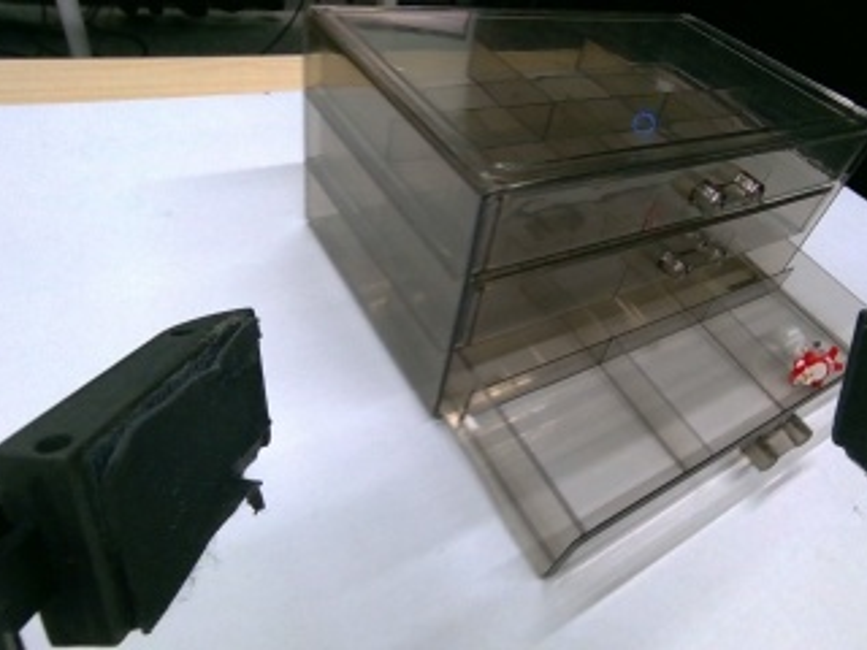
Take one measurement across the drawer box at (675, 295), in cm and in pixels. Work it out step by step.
Real size ≈ 25.5 cm
Edge pixels: (351, 286), (858, 301)
Size in pixels = √((858 - 351)² + (301 - 286)²) = 507 px
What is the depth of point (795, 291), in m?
0.331
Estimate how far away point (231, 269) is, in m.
0.262
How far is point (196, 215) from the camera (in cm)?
28.1
